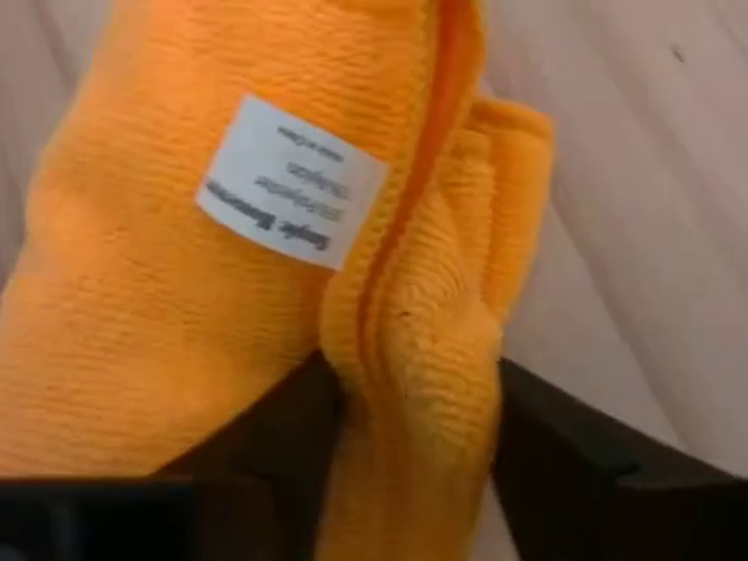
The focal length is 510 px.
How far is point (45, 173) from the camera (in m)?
0.10
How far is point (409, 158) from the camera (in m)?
0.09
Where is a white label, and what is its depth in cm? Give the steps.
Position in the image: (290, 179)
Edges: (219, 151), (361, 222)
Apparent span = sqrt((361 - 219)^2 + (222 - 151)^2) = 159 px
Physical span: about 2.7 cm
Depth = focal length * physical span / apparent span = 510 * 2.7 / 159 = 8.7 cm
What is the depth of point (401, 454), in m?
0.09
